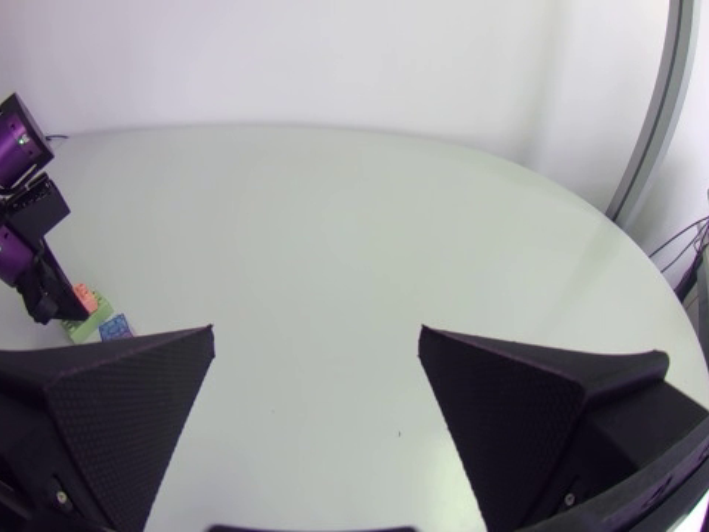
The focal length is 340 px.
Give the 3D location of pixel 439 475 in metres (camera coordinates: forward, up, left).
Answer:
(0.233, -0.172, -0.074)

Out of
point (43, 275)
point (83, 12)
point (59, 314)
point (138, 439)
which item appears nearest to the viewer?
point (138, 439)

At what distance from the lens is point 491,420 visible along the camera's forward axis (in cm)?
7.5

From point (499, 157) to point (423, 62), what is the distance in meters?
0.264

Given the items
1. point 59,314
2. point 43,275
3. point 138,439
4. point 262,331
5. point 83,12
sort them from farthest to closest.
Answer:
point 83,12 → point 262,331 → point 59,314 → point 43,275 → point 138,439

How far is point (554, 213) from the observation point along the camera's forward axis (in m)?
0.529

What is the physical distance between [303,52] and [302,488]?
2.307 feet

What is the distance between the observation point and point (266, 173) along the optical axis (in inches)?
20.95

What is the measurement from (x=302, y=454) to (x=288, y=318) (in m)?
0.140

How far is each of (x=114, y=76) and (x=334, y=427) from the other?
0.882 meters

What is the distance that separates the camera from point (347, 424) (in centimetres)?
26.1

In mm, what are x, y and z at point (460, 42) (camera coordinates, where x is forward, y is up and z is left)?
(544, 442, -225)

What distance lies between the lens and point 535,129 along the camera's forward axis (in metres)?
0.658

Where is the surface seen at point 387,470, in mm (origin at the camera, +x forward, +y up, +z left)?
(235, -164, -30)

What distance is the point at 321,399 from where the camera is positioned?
27.5 centimetres

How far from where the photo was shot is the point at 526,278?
0.406 meters

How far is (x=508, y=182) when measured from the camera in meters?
0.589

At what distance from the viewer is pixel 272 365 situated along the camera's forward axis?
29.4 centimetres

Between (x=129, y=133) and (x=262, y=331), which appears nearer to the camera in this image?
(x=262, y=331)

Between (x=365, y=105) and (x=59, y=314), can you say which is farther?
(x=365, y=105)

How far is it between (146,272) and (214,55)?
19.97 inches

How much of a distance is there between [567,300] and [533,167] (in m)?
0.477

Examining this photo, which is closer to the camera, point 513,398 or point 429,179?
point 513,398
